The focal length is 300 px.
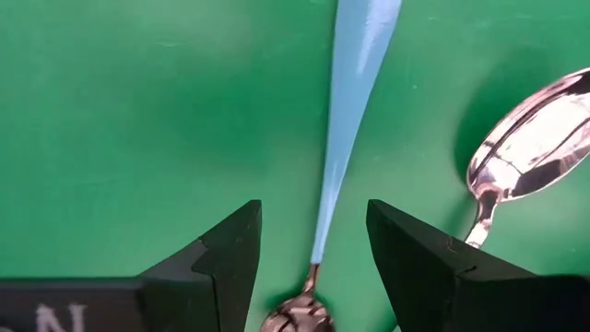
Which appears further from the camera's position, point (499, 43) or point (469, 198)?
point (469, 198)

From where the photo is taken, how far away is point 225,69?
0.362 feet

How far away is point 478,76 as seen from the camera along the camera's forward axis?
10.9 cm

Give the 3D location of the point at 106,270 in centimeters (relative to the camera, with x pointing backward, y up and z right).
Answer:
(-15.6, -5.7, -9.8)

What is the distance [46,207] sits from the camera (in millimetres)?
139

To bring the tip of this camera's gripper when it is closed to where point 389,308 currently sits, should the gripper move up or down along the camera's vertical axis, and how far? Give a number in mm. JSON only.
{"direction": "down", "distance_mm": 61}

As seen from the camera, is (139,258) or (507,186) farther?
(139,258)

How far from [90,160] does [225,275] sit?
101mm

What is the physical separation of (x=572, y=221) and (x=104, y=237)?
0.221 m

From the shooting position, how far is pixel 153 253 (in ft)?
0.492

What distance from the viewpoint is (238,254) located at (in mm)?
72

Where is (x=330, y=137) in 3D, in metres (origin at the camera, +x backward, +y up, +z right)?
(-0.117, 0.010, 0.015)

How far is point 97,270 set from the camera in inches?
6.15

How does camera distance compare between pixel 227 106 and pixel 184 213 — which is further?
pixel 184 213

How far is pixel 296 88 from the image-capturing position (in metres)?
0.113

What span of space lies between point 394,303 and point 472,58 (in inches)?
3.48

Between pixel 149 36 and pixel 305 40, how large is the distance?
5.5 centimetres

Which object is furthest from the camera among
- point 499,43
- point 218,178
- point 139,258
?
point 139,258

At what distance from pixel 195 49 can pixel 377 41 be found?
6.4cm

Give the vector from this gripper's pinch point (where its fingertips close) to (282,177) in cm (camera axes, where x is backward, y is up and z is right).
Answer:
(-2.0, 1.2, -1.5)

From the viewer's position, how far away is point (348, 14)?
9.9 centimetres

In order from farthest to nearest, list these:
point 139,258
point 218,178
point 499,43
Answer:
point 139,258 → point 218,178 → point 499,43

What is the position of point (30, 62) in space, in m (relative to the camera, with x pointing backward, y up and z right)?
(-0.110, 0.038, -0.097)

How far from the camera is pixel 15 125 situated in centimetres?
12.1

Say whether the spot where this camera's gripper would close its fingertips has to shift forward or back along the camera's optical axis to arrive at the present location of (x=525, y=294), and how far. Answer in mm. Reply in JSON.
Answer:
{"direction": "back", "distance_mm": 64}

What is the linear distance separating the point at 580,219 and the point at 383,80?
11.5 cm

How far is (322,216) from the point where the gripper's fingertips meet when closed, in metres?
0.023
